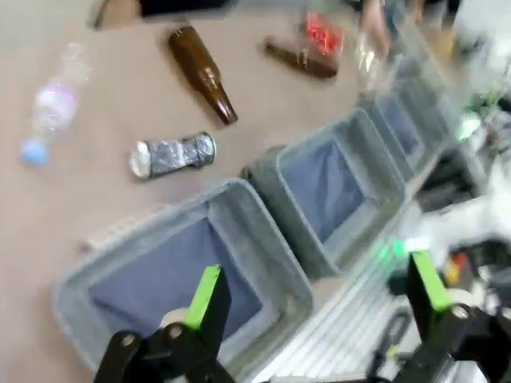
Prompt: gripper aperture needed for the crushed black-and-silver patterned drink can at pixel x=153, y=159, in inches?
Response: Best guess: 1.7 in.

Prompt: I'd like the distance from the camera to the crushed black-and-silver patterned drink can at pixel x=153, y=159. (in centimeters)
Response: Close to 40.3 cm.

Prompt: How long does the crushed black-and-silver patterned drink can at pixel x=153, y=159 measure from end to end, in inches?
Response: About 4.8 in, I think.

